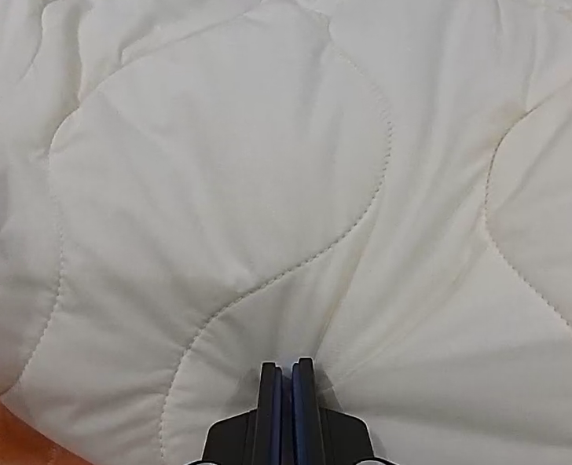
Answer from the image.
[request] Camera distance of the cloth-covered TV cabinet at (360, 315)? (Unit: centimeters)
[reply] This photo doesn't show any cloth-covered TV cabinet.
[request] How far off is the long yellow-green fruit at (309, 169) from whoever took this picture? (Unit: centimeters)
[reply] This image doesn't seem to have a long yellow-green fruit in it.
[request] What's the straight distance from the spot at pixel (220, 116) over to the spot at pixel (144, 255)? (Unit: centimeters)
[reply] They're about 4.7 centimetres apart.
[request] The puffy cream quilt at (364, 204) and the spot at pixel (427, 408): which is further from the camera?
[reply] The puffy cream quilt at (364, 204) is the more distant one.
